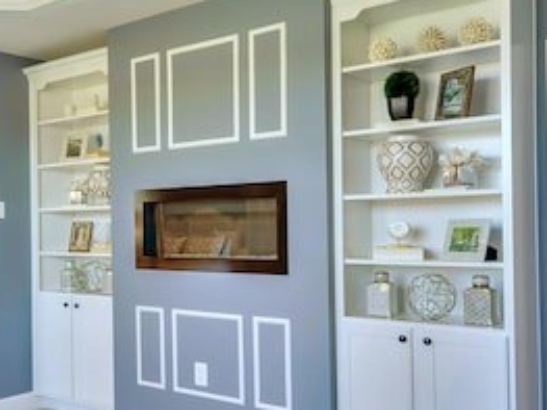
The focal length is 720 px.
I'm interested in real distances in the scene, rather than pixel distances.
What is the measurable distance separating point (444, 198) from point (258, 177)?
908 millimetres

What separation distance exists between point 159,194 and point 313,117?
108cm

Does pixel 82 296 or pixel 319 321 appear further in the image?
pixel 82 296

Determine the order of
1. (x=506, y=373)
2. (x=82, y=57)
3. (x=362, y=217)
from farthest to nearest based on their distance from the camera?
(x=82, y=57)
(x=362, y=217)
(x=506, y=373)

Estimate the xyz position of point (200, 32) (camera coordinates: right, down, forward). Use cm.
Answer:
(-41, -95, 400)

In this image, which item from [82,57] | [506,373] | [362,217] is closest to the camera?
[506,373]

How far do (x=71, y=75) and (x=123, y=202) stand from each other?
1.09 m

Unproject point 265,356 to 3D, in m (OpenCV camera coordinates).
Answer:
(-0.05, 0.79, 3.74)

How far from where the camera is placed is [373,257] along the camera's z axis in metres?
3.63

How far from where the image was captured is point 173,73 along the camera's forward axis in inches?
162

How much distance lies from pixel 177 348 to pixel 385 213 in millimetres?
1376

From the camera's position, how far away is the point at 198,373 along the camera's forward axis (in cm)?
398

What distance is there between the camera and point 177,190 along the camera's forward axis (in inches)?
160

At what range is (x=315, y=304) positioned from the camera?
3.59 m

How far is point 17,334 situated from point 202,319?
1.67 metres

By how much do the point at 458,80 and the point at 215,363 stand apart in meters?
1.89

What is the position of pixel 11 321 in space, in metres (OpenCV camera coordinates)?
(-1.83, 0.81, 4.81)

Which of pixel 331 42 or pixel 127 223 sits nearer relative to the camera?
pixel 331 42

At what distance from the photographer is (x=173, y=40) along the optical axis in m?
4.11

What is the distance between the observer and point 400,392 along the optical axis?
11.2 feet

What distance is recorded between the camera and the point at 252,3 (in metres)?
3.81

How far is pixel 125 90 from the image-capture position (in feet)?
14.2
